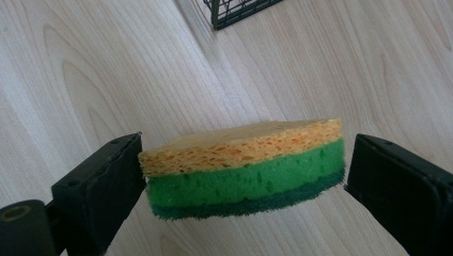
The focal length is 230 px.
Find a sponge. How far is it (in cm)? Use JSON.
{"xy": [250, 169], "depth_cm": 7.8}
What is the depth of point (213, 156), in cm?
7.8
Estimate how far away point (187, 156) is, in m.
0.079
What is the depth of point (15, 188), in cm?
16.4
